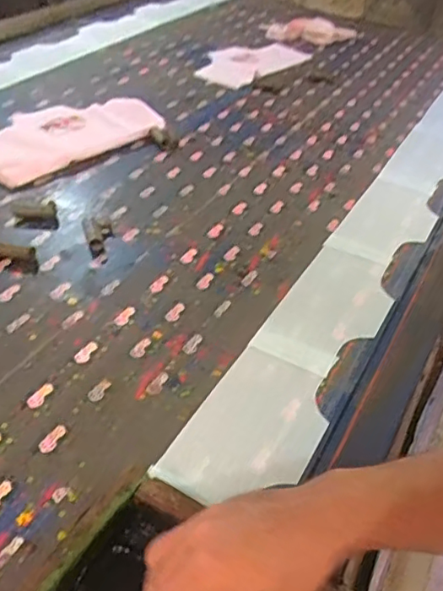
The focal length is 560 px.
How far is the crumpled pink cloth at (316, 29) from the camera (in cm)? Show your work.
Edges: (266, 27), (357, 34)
Actual span ≈ 25.3 cm
Span in pixels = sqrt((357 - 266)^2 + (34 - 27)^2) = 91 px
Depth = focal length * actual span / span in pixels = 560 * 25.3 / 91 = 155.7 cm
